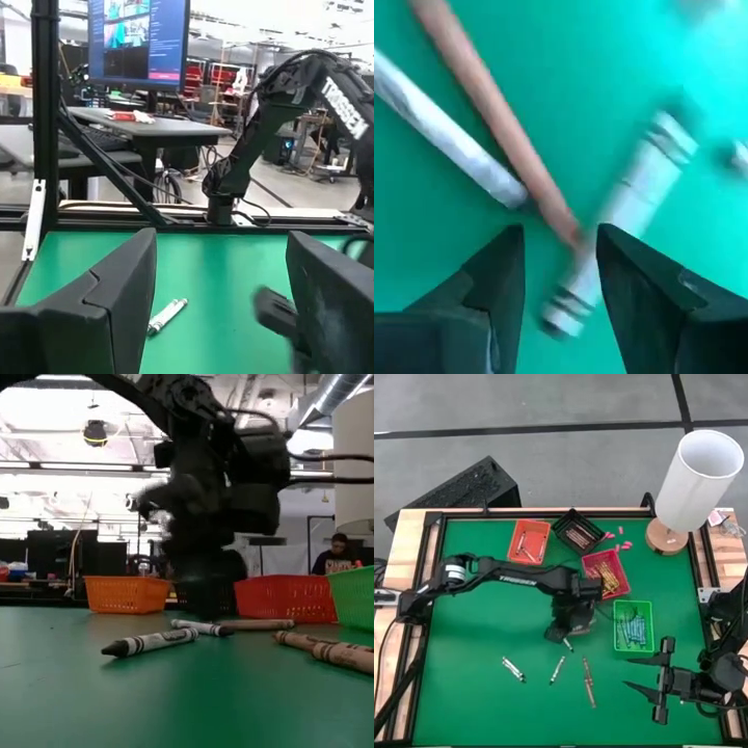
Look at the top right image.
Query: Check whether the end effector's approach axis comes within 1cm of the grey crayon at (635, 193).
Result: No
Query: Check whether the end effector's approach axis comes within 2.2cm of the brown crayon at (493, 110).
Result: No
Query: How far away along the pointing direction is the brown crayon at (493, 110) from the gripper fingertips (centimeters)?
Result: 0.5cm
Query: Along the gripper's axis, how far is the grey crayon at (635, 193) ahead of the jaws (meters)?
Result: 0.011m
